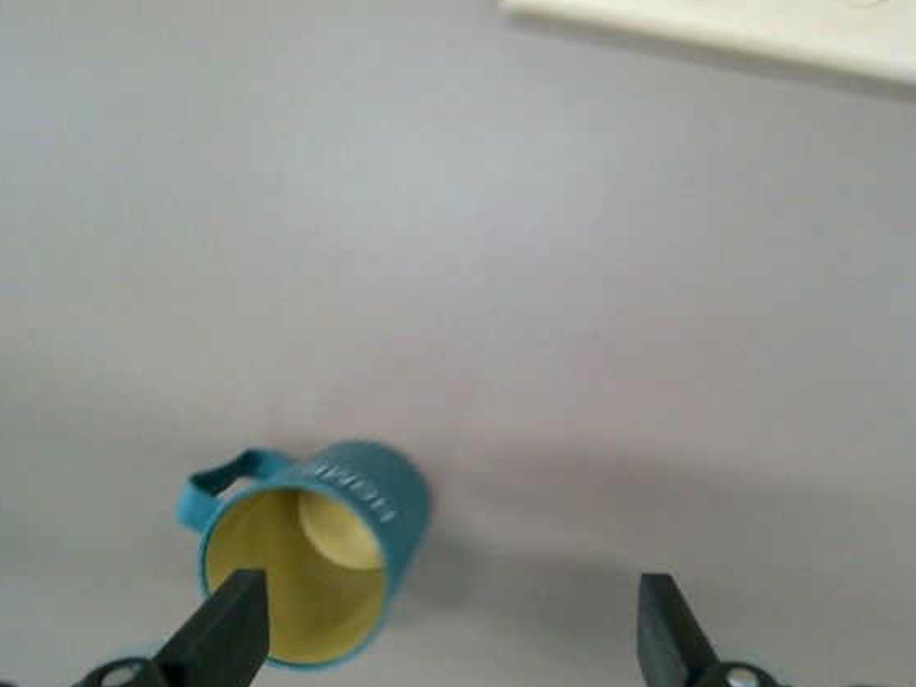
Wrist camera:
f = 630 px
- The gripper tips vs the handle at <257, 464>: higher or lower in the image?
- In the image, the gripper tips appear lower than the handle at <257, 464>.
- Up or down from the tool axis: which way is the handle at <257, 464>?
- Move down.
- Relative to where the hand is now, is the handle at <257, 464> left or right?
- Going by the photo, left.
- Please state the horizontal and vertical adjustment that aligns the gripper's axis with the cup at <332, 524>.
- Go 7.8 centimetres left and 5.0 centimetres down.
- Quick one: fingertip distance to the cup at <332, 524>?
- It's 19.3 centimetres.
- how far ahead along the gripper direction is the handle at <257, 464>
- About 18.7 centimetres.
